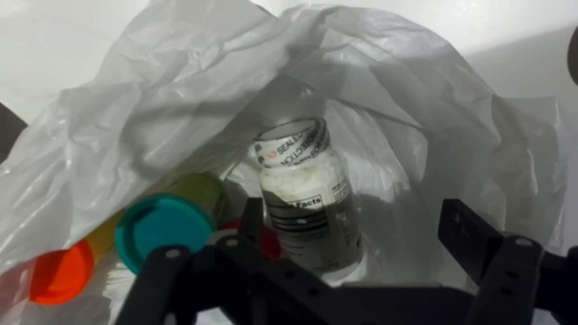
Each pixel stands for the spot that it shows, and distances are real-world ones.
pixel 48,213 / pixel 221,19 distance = 10 cm.
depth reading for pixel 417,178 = 20 cm.
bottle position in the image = 306,202
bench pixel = Not in this picture.
